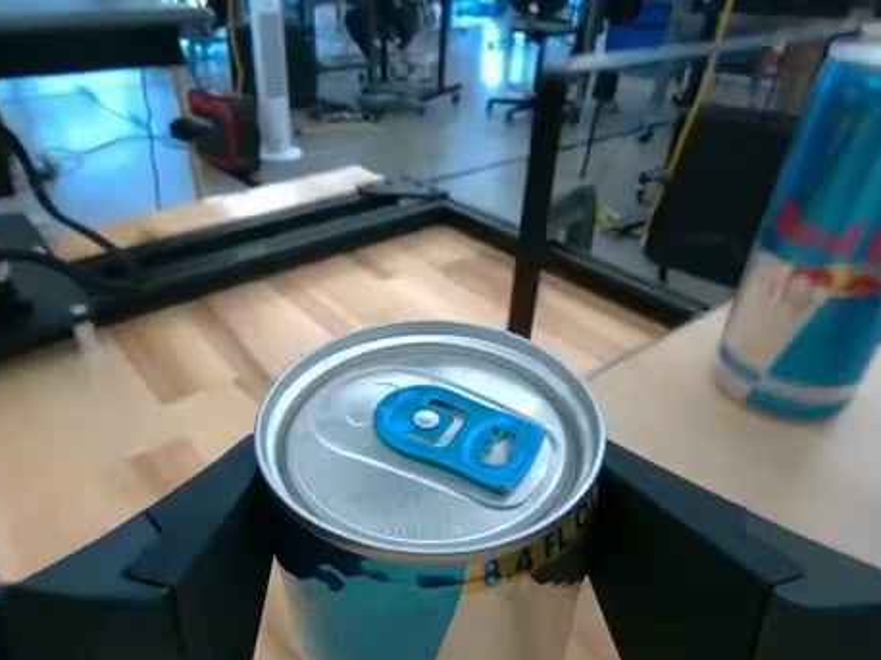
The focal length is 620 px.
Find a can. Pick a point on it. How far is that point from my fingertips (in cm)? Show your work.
Where the fingertips would meet: pixel (433, 457), depth ≈ 10.9 cm
Can: pixel (429, 435), depth ≈ 9.4 cm
Forward = object depth - fingertip depth = 9.4 - 10.9 = -1.5 cm
Right of the fingertips ≈ -0.2 cm
Down from the fingertips ≈ -0.6 cm
Straight-line distance = √(forward² + right² + down²) = √((-1.5)² + (-0.2)² + (-0.6)²) = 1.6 cm
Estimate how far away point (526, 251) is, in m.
0.213
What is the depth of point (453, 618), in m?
0.083
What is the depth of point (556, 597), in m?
0.090
